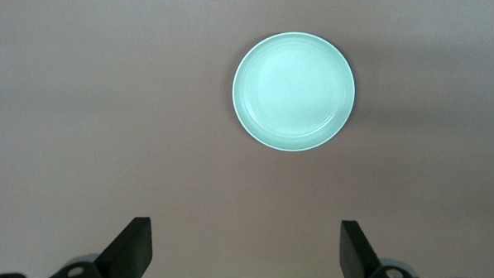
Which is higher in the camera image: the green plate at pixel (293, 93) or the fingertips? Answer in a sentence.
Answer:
In the camera image, the green plate at pixel (293, 93) appears higher than the fingertips.
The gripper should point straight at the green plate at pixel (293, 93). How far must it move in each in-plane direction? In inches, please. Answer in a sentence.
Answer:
Slide 2.1 inches right and 2.5 inches up.
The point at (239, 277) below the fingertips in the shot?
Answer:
Yes.
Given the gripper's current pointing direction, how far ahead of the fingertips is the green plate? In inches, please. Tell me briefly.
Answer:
Something like 15.5 inches.
